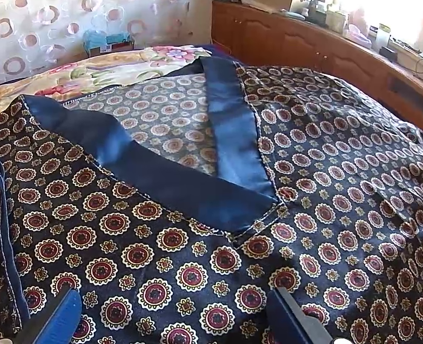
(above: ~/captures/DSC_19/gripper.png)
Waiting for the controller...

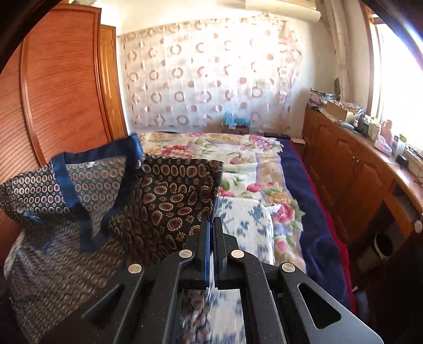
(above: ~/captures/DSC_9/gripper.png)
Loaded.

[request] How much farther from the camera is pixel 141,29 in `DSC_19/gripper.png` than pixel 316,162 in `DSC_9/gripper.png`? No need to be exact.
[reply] 23cm
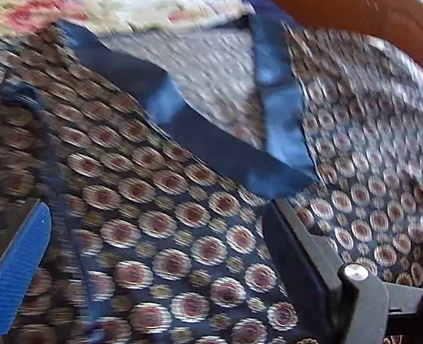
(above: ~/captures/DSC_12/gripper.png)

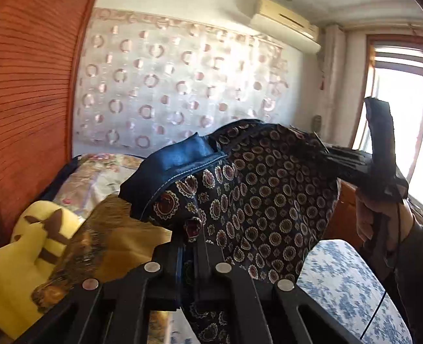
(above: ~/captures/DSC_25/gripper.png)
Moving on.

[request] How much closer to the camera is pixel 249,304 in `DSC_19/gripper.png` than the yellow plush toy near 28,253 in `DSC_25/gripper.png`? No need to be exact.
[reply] 13cm
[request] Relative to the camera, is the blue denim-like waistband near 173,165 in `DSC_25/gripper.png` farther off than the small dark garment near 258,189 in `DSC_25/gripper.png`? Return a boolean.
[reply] false
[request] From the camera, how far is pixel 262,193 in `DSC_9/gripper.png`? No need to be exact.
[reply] 75cm
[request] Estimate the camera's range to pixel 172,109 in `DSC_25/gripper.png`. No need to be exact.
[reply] 187cm
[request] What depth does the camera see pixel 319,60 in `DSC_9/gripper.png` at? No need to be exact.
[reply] 121cm
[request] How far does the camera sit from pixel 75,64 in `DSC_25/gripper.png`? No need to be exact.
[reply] 75cm
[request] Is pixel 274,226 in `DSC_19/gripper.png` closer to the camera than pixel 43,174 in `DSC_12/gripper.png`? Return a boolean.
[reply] true
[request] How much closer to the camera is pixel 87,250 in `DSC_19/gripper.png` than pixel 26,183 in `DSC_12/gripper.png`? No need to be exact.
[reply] 4cm
